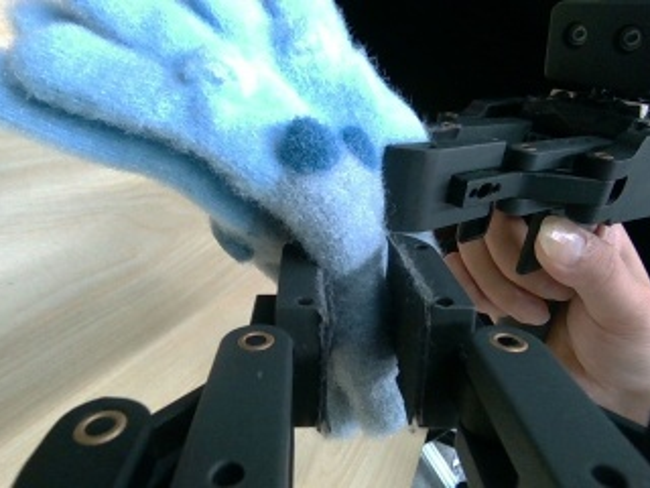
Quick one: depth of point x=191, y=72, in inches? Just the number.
3.7
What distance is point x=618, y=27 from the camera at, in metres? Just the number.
0.165
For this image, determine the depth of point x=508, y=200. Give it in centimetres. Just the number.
13.2
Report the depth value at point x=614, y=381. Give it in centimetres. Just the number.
19.3
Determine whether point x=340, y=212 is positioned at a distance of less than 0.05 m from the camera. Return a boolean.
false
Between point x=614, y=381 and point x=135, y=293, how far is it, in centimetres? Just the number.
22.4
